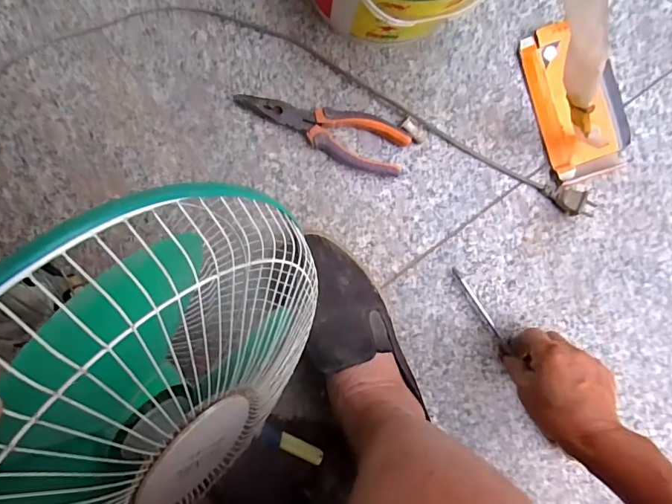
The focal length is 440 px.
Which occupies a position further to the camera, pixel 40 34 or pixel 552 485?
pixel 552 485

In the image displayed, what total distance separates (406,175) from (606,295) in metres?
0.260

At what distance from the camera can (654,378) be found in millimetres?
535

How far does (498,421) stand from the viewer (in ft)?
1.689

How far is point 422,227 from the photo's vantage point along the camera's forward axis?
1.599 ft

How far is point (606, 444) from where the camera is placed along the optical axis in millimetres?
370

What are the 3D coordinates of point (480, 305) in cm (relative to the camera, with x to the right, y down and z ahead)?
(15.5, 5.7, 49.6)

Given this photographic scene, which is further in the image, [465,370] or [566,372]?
[465,370]

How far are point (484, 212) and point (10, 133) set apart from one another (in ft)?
1.637

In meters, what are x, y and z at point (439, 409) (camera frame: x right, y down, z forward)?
(0.114, 0.176, 0.506)

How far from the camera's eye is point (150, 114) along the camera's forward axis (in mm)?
439

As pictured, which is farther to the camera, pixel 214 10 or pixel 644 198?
pixel 644 198

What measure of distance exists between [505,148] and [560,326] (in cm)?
20.6

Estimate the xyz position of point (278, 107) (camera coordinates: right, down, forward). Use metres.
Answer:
(-0.059, -0.146, 0.442)

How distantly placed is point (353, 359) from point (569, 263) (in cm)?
27.1

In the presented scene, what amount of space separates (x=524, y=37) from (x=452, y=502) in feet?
1.533

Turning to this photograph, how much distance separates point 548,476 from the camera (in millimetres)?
527

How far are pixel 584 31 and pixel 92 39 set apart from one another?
1.428 feet

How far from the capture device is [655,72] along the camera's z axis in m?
0.495

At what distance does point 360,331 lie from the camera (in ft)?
1.403

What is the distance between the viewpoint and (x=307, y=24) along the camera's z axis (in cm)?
44.9
